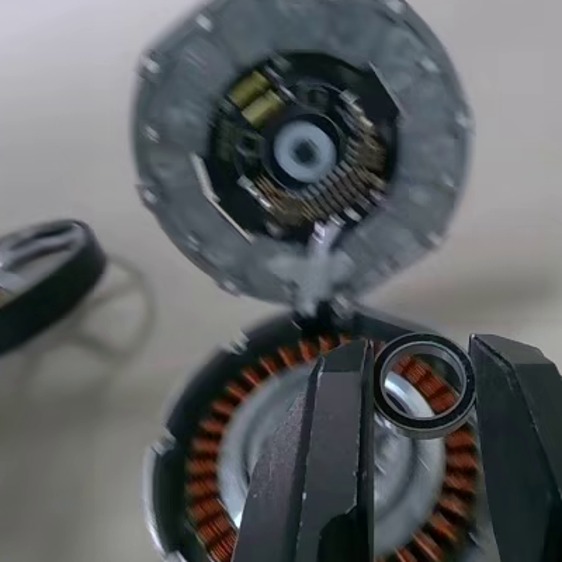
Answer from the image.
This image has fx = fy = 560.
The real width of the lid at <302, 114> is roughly 9.1 centimeters.
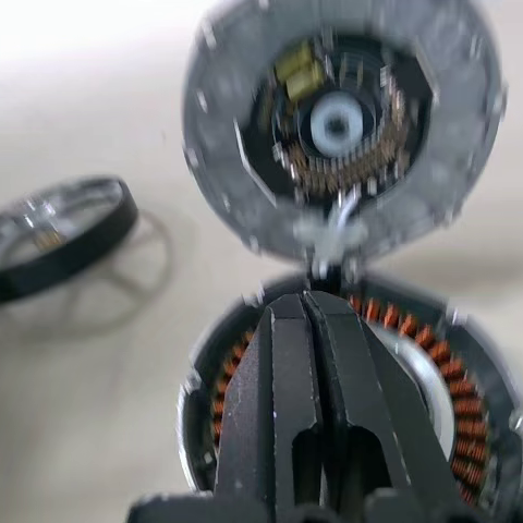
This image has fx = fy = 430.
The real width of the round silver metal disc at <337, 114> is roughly 1.6 centimeters.
